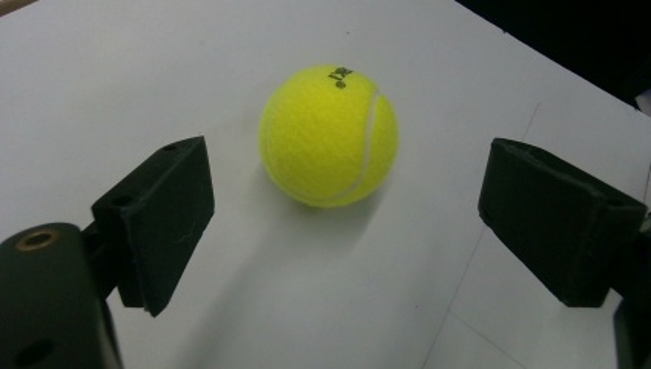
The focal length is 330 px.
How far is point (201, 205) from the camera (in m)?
0.094
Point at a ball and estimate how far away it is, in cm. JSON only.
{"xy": [330, 137], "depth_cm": 13.3}
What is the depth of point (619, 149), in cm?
25.7
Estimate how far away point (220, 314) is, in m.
0.149
